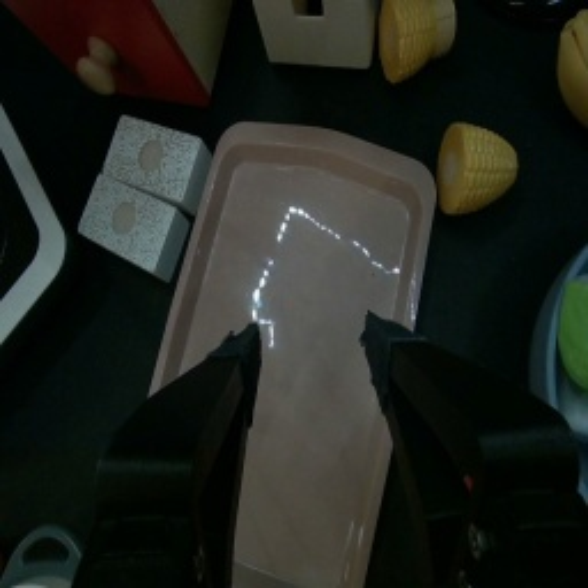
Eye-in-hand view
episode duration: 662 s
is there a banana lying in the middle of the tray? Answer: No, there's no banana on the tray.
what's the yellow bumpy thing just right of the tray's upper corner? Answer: It looks like a piece of toy corn on the cob.
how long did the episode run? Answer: The episode ran for 662 s.
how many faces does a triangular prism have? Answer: five faces
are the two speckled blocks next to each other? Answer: Yes, side by side.
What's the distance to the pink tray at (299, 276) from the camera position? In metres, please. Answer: 0.229
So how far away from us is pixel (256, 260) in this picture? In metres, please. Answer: 0.238
